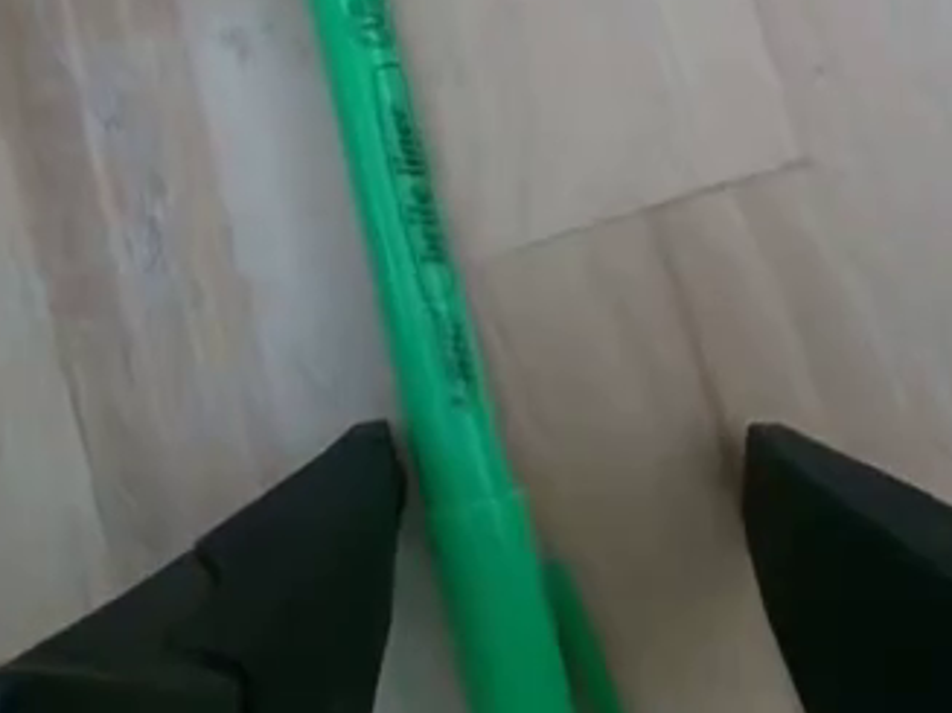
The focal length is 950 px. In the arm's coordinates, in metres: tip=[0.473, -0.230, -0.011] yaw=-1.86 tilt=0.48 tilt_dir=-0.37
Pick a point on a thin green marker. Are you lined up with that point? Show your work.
Thin green marker: pixel (406, 315)
Where the gripper would land: (560, 460)
Gap right in the picture ~ -0.018 m
Gap up in the picture ~ 0.014 m
Picture right, in the arm's axes = (cos(yaw), sin(yaw)) = (cos(-1.86), sin(-1.86)) = (-0.285, -0.958)
Picture up, in the arm's axes = (-sin(yaw), cos(yaw)) = (0.958, -0.285)
Move = gap right * picture right + gap up * picture up = -0.018 * (-0.285, -0.958) + 0.014 * (0.958, -0.285) = (0.019, 0.013) m
Target = tip + move = (0.473, -0.230) + (0.019, 0.013) = (0.492, -0.217) m
Length of the move = sqrt(0.019**2 + 0.013**2) = 0.023 m
Lined up (within 0.02 m)? 0.023 >= 0.02, so no
